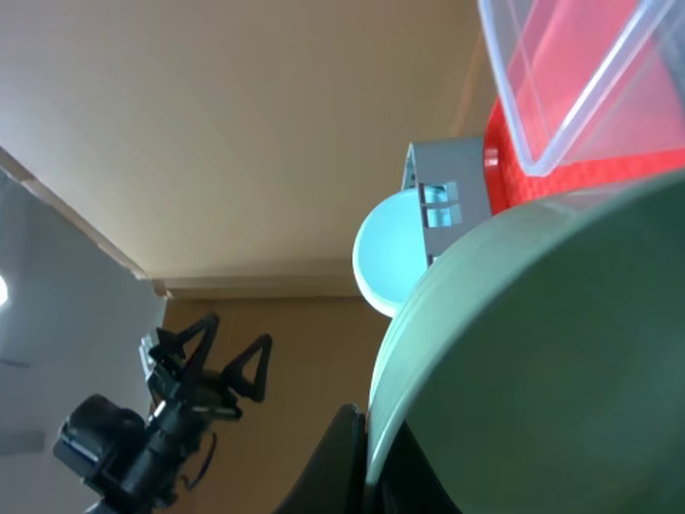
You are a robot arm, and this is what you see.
What distance separates the surface at [387, 127] from the camera?
[A] 1521mm [B] 770mm
[B]
Now find how far the surface at [585, 140] is from the surface at [82, 200].
[A] 1441mm [B] 695mm [C] 1001mm [D] 483mm
[C]
How far from the camera would you say the surface at [64, 106] is?
[A] 1011mm [B] 719mm
[B]
Tell me if the surface at [49, 140] is beyond 1700mm from the camera.
[A] Yes [B] No
[B]
Does the surface at [184, 407] or the surface at [684, 114] sit farther from the camera?
[A] the surface at [684, 114] [B] the surface at [184, 407]
[B]
Determine whether the surface at [82, 200] is located at a distance greater than 1500mm from the camera.
[A] Yes [B] No
[B]
how far away is the surface at [585, 140] from the camera in this shot
[A] 121mm [B] 195mm
[B]
